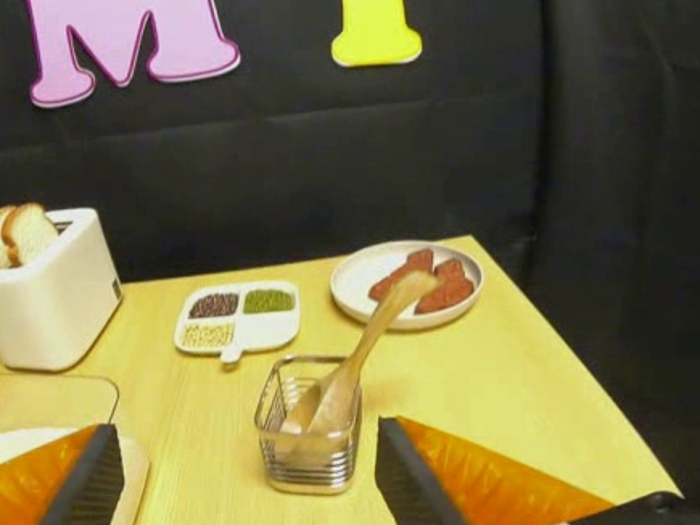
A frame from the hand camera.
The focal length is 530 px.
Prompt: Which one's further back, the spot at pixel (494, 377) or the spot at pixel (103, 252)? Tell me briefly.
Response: The spot at pixel (103, 252), it's more distant.

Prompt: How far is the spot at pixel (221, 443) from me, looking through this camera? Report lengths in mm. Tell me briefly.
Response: Its depth is about 460 mm.

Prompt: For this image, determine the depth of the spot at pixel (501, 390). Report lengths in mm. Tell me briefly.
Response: Around 512 mm.

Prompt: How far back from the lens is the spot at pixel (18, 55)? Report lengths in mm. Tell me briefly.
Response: It's roughly 626 mm from the lens.

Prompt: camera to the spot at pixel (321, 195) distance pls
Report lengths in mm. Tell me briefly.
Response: Maybe 916 mm.

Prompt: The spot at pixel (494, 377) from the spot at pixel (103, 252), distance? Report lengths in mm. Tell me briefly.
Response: Just about 552 mm.

